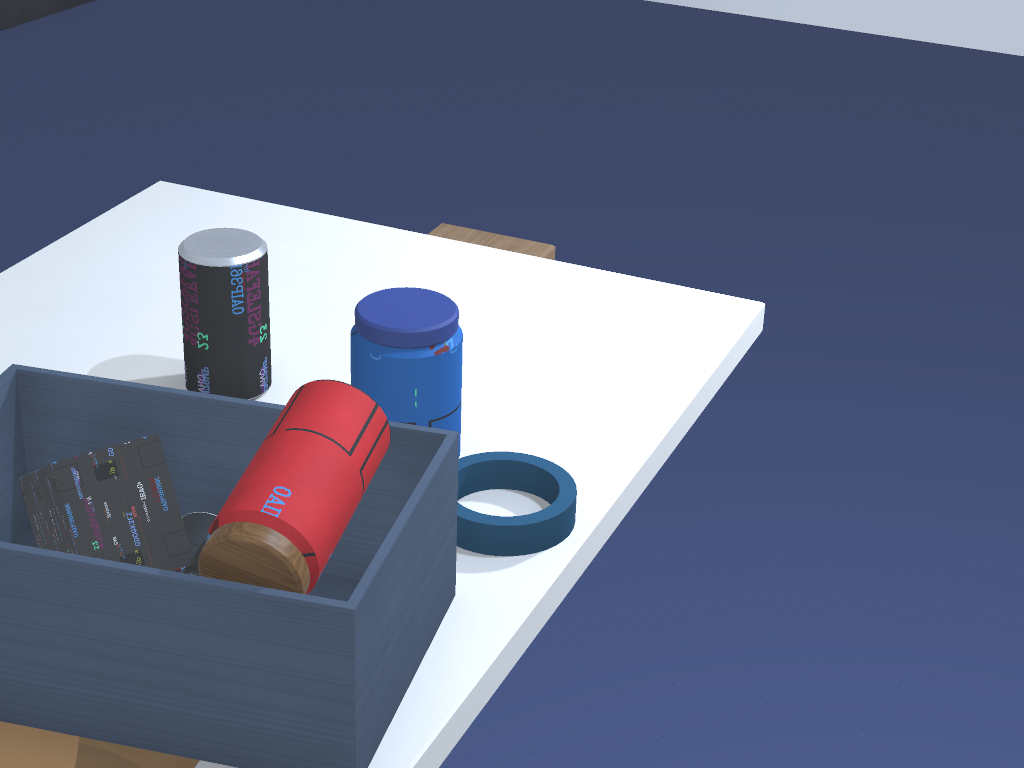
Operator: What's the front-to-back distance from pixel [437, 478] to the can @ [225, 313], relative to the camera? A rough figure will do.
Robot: Roughly 271 millimetres
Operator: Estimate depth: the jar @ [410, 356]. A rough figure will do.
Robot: Roughly 1260 millimetres
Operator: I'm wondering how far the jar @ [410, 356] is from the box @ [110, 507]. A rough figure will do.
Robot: Roughly 273 millimetres
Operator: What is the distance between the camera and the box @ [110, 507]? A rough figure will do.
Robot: Roughly 1059 millimetres
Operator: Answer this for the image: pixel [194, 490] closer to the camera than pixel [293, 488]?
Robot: No
